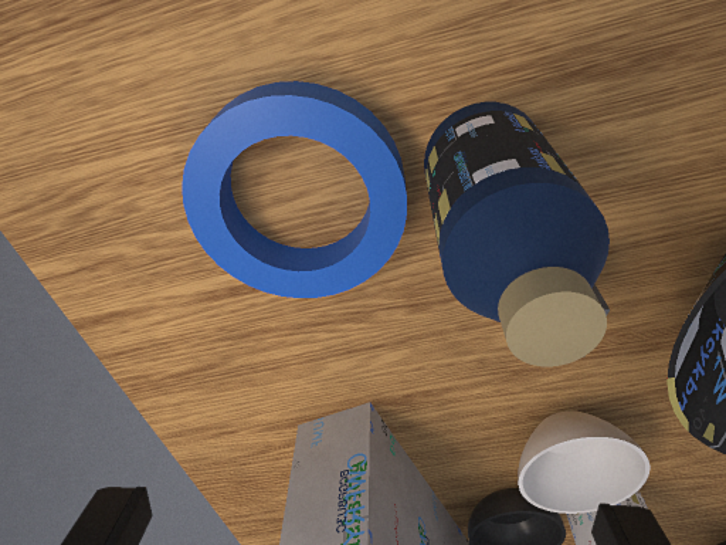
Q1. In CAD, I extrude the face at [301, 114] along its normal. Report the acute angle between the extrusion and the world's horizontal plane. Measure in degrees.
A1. 90

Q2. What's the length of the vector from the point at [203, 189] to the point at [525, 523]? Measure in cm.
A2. 39.2

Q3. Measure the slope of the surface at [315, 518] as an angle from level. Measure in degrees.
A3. 90

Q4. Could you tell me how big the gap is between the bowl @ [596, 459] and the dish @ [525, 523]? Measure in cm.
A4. 2.1

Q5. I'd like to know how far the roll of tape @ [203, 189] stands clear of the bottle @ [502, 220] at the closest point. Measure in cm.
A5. 1.1

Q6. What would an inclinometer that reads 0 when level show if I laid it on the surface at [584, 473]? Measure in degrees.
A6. 58

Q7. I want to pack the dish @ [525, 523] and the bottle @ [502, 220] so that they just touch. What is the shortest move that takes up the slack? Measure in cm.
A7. 24.8

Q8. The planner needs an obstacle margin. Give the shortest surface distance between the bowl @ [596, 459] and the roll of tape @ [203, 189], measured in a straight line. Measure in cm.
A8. 17.0

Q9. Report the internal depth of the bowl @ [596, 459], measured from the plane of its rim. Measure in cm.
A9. 3.6

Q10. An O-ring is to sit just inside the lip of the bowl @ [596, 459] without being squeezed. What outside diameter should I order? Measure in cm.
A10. 8.1

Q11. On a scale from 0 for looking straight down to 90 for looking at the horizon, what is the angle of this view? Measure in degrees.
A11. 34

